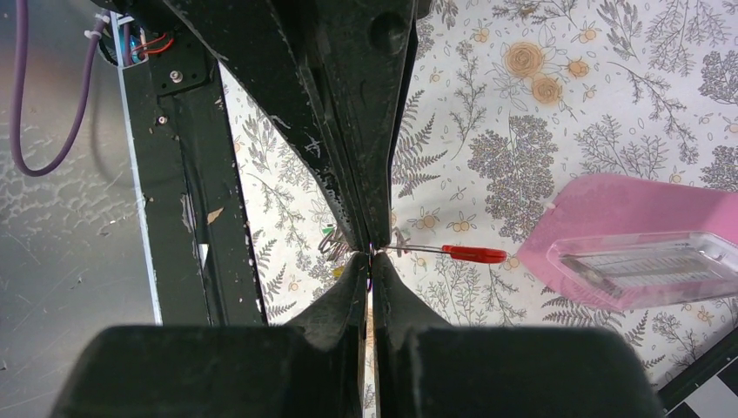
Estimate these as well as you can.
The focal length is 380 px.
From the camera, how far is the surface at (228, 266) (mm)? 424 millimetres
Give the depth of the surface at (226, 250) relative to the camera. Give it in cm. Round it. 43 centimetres
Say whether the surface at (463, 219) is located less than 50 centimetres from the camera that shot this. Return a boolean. true
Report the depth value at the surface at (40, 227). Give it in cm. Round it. 46 centimetres
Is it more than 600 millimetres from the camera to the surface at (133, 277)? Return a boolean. false
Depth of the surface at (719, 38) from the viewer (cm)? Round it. 37 centimetres
